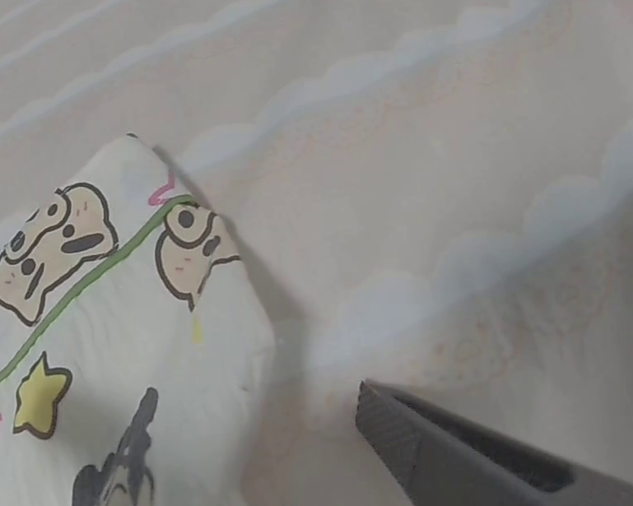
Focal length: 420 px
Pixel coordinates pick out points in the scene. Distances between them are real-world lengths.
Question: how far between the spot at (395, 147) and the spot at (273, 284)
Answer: roughly 2.2 inches

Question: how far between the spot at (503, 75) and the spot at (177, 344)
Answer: roughly 5.3 inches

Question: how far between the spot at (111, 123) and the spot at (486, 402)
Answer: roughly 6.2 inches

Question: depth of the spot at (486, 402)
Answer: roughly 4.0 inches

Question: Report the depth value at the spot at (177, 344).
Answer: roughly 4.4 inches

